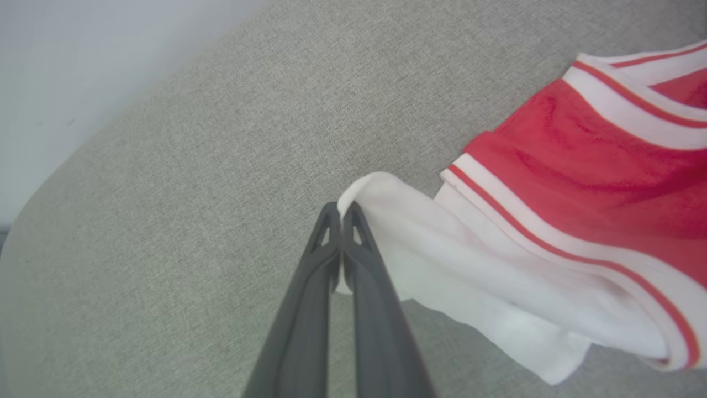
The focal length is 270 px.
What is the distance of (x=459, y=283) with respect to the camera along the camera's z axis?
0.133 metres

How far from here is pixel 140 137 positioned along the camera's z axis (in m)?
0.212

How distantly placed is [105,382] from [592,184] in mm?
307

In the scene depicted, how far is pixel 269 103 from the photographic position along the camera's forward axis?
186 mm

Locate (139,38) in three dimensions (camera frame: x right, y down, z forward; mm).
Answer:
(-275, -196, 339)

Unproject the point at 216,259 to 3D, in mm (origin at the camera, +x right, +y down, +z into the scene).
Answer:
(-82, 42, 164)

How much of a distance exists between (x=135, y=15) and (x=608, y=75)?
0.463m

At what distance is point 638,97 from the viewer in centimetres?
13.2

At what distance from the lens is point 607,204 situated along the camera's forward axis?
12.9 cm

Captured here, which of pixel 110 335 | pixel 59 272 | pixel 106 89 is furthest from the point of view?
pixel 106 89

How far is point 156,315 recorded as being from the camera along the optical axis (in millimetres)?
164

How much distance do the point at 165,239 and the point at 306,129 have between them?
11.8 cm

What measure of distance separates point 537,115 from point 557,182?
0.037 m

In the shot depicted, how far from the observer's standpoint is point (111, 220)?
19.4cm

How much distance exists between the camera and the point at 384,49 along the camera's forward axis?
177 millimetres

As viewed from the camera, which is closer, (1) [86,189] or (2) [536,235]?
(2) [536,235]

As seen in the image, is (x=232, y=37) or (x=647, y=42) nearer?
(x=647, y=42)

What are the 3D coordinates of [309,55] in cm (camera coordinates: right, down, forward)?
(-3.0, -9.5, 19.1)

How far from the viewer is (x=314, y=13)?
20.3 centimetres

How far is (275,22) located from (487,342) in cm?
25.4

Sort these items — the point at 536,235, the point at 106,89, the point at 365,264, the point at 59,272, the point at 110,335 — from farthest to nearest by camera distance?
the point at 106,89 > the point at 59,272 > the point at 110,335 > the point at 536,235 > the point at 365,264

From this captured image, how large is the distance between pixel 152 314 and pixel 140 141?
0.434 feet

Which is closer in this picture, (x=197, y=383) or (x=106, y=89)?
(x=197, y=383)
